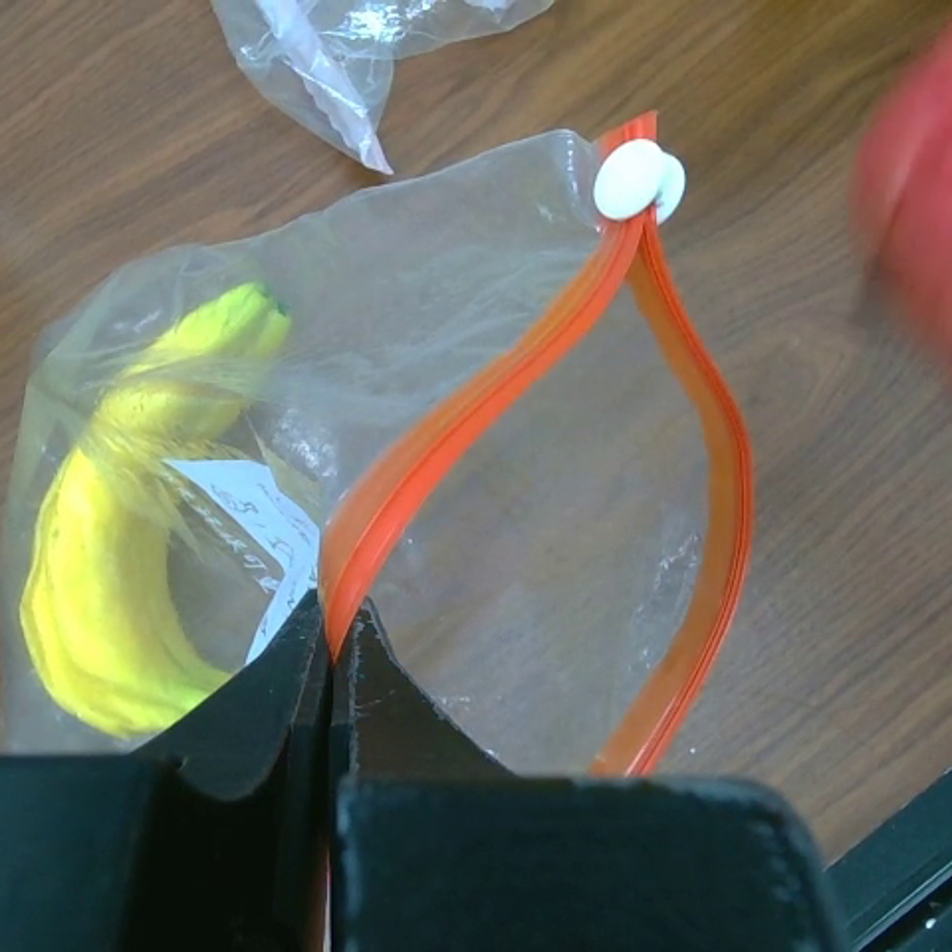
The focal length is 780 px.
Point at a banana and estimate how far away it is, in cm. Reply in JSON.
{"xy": [114, 655], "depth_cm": 27.3}
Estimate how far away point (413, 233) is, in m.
0.353
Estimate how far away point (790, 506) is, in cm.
33.2
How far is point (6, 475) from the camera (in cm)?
34.0
